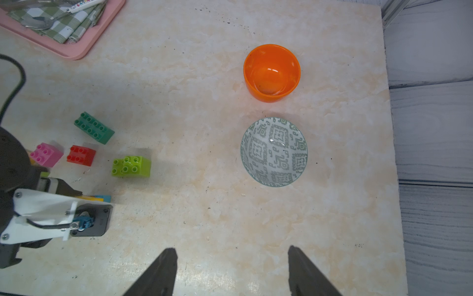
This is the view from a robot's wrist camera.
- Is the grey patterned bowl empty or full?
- The grey patterned bowl looks empty.
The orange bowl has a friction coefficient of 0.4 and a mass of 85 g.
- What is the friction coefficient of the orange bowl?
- 0.4
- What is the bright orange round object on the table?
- An orange bowl
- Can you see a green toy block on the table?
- Yes, you can.
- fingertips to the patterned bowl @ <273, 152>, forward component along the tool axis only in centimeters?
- Approximately 23.3 cm.
